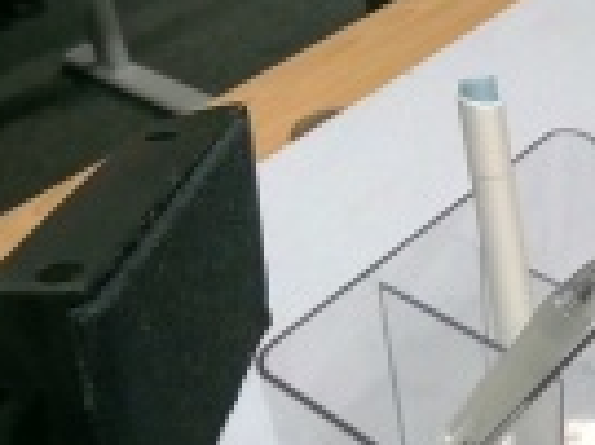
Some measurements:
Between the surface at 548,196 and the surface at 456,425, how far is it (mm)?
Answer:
102 mm
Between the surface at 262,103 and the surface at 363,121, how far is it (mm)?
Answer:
87 mm
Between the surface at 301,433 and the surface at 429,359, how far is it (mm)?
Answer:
43 mm
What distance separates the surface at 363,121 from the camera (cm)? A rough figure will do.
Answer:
51 cm
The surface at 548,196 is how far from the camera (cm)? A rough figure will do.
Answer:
29 cm
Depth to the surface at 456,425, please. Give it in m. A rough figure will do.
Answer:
0.22 m
